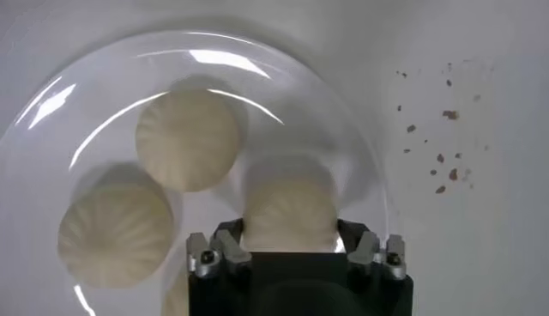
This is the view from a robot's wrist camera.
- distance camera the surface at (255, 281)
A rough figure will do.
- 5 in.
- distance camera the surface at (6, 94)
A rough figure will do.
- 9 in.
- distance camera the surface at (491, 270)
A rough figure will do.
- 11 in.
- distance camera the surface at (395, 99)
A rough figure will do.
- 10 in.
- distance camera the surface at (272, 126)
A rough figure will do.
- 10 in.
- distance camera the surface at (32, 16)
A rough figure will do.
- 9 in.
